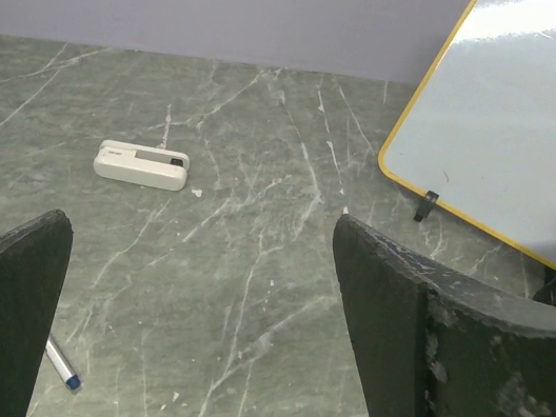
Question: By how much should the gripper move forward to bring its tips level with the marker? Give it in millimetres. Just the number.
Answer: 27

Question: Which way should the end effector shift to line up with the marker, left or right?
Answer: left

